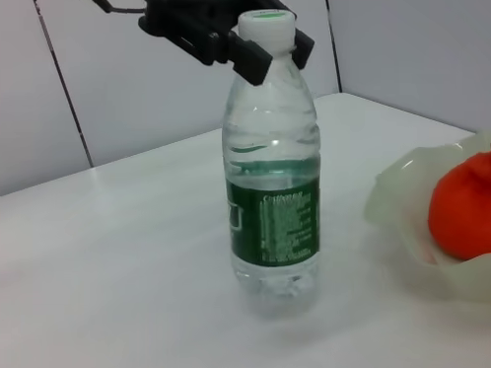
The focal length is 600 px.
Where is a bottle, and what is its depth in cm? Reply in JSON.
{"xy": [271, 143], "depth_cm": 36.2}
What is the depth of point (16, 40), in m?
0.746
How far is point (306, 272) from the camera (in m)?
0.397
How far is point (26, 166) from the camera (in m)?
0.797
